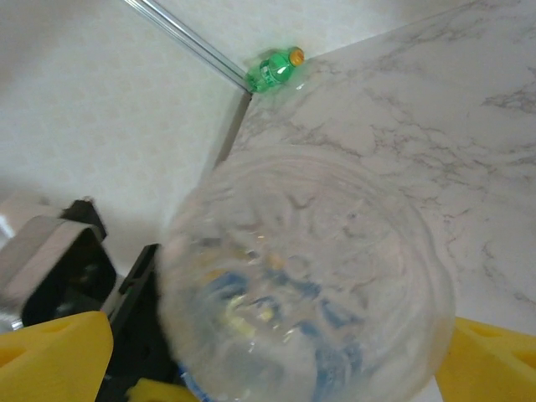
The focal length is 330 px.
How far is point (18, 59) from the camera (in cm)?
60.4
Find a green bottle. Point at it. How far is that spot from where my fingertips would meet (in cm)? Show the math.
Where the fingertips would meet: pixel (269, 331), depth ≈ 9.3 cm
Green bottle: pixel (276, 69), depth ≈ 71.2 cm
Ahead = object depth − fingertip depth = 71.2 − 9.3 = 61.9 cm
Right of the fingertips ≈ 1.9 cm
Down from the fingertips ≈ -32.8 cm
Distance = √(ahead² + right² + down²) = √(61.9² + 1.9² + (-32.8)²) = 70.1 cm
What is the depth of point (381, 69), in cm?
54.1
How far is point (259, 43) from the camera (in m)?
0.73
